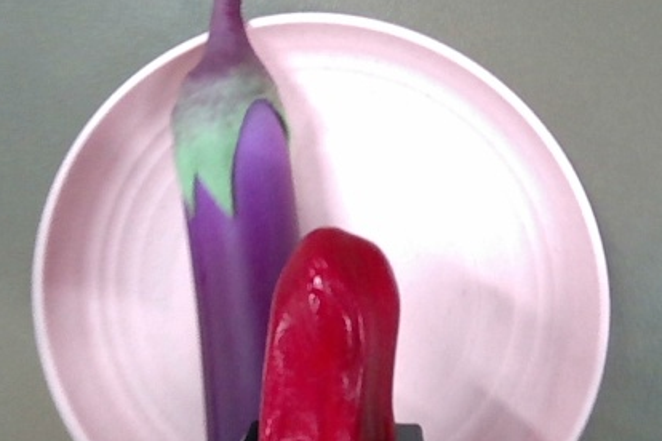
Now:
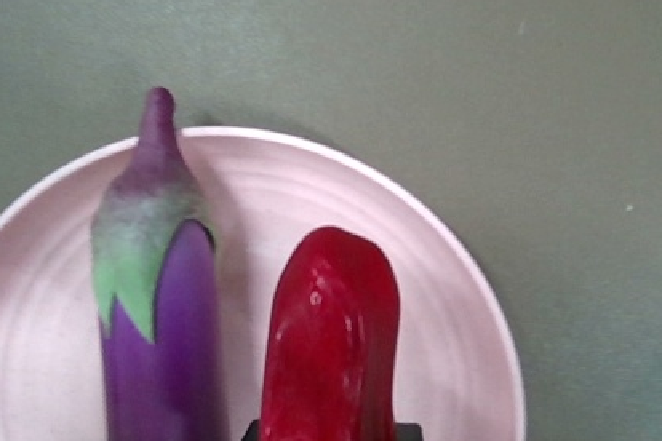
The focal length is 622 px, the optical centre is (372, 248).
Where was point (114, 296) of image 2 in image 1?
[195, 175]
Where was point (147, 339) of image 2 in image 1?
[228, 213]
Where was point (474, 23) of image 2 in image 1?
out of view
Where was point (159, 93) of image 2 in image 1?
out of view
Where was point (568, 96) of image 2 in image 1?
out of view
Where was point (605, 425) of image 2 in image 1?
out of view
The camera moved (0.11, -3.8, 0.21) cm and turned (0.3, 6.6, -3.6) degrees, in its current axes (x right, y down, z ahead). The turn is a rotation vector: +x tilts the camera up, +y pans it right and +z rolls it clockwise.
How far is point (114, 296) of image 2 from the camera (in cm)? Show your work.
Same point in image 1: (195, 175)
Lens distortion: small
Corrected for the turn = (195, 175) rotated by (-0.3, -6.6, 3.6) degrees = (120, 162)
Parallax in y = 162 - 296 = -134 px
Pixels from centre = 162 - 248 = -86 px
Depth = (focal length · move down - pixels from centre · move ahead) / parallax = (622 · (-3.8) - (-86) · 0.21) / (-134) = (-2363.6 - (-18.06)) / (-134) = -2345.54 / (-134) = 17.5 cm
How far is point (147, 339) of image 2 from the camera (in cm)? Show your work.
Same point in image 1: (228, 213)
Lens distortion: small
Corrected for the turn = (228, 213) rotated by (-0.3, -6.6, 3.6) degrees = (153, 204)
Parallax in y = 204 - 339 = -135 px
Pixels from centre = 204 - 248 = -44 px
Depth = (focal length · move down - pixels from centre · move ahead) / parallax = (622 · (-3.8) - (-44) · 0.21) / (-135) = (-2363.6 - (-9.24)) / (-135) = -2354.36 / (-135) = 17.4 cm
